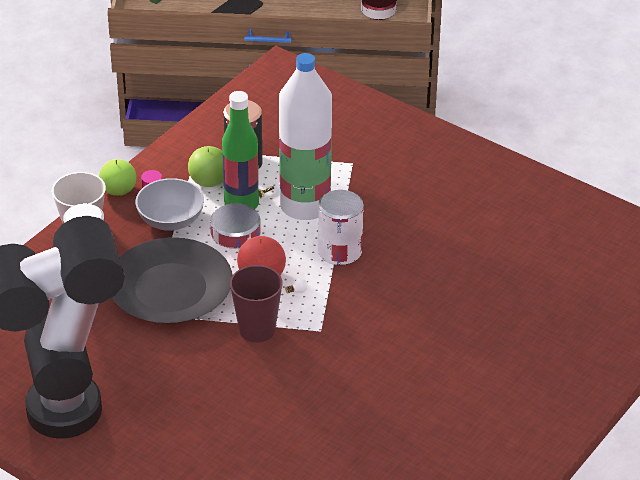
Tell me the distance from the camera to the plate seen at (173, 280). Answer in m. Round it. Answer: Roughly 3.2 m.
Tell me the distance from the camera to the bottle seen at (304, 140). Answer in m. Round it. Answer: Roughly 3.2 m.
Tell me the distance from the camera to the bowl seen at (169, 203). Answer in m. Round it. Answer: Roughly 3.3 m.
